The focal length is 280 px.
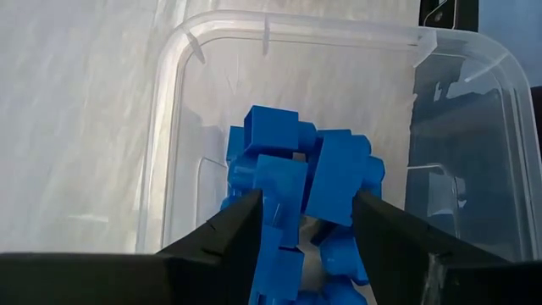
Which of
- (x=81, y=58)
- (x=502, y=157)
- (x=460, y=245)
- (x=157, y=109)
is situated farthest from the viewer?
(x=81, y=58)

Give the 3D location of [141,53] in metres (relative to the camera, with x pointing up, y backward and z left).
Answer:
(0.104, -0.279, 0.136)

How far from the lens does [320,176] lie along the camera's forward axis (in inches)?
8.11

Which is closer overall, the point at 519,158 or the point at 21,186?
the point at 519,158

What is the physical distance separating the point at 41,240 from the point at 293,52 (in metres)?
0.301

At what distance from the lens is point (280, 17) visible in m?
0.133

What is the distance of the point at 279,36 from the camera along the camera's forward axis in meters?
0.136

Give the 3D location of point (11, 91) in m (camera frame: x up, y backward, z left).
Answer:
(0.062, -0.260, 0.251)

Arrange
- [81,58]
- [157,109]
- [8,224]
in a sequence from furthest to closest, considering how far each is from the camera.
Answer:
[81,58] → [8,224] → [157,109]

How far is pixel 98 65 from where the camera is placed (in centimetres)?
27.2

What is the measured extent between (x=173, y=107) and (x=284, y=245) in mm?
126

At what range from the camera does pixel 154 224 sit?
116mm

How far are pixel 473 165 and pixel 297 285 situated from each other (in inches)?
6.12

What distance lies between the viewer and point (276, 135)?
207mm

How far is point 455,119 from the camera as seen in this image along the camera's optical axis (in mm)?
177

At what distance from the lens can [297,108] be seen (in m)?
0.287

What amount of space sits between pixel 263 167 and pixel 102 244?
0.172m

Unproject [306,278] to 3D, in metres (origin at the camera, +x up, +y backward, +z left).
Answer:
(-0.117, -0.260, -0.032)

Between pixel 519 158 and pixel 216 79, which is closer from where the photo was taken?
pixel 519 158

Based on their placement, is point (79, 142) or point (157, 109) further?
point (79, 142)

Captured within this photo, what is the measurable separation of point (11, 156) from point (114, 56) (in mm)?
133

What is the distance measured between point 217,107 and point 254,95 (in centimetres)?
4.0

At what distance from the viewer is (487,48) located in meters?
0.143
